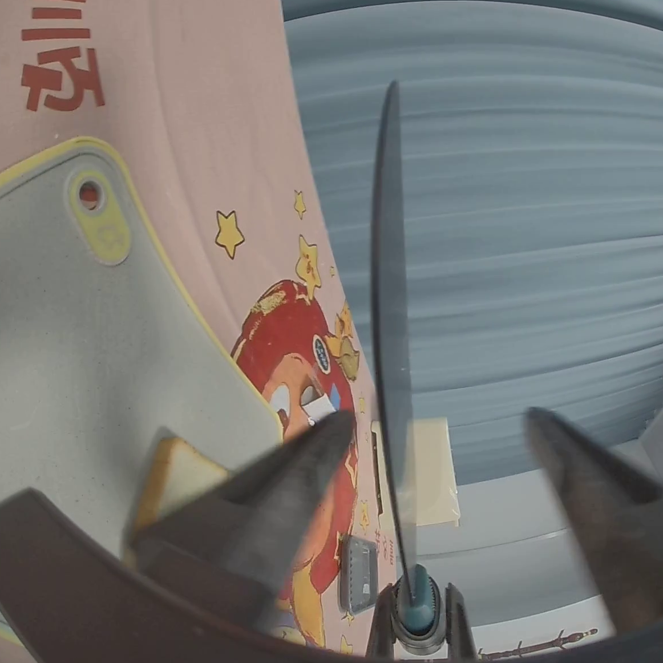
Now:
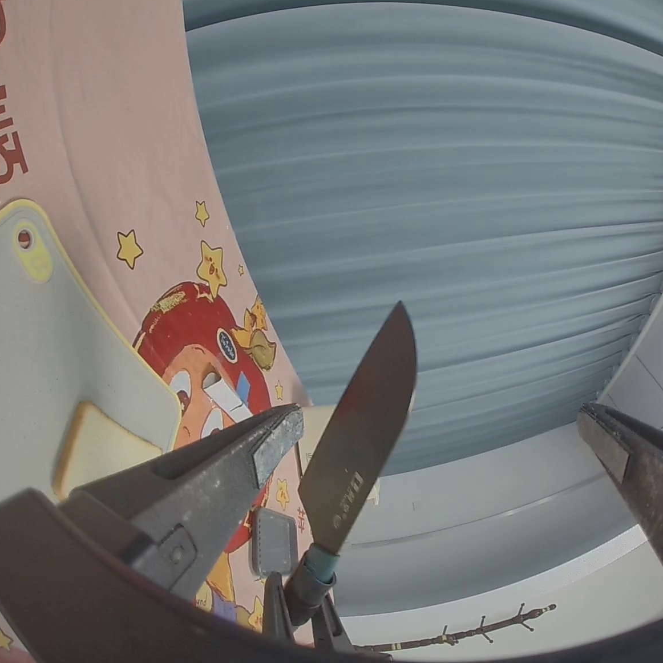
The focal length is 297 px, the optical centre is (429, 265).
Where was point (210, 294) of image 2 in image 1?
[307, 295]
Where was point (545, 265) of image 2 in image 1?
[616, 275]
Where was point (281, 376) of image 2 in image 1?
[362, 388]
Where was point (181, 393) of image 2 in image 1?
[280, 412]
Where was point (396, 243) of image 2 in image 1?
[469, 250]
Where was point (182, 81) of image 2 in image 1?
[280, 58]
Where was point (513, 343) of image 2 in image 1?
[578, 356]
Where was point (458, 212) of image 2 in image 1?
[533, 218]
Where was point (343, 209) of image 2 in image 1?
[416, 214]
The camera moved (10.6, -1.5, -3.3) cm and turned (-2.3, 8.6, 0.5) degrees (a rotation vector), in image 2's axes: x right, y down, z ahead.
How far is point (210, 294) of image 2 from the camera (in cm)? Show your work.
Same point in image 1: (307, 295)
Lens distortion: too large to triangulate
Estimated depth ≈ 36.0 cm
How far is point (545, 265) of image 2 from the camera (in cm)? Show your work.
Same point in image 1: (616, 275)
Lens distortion: too large to triangulate
Estimated depth ≈ 138.0 cm
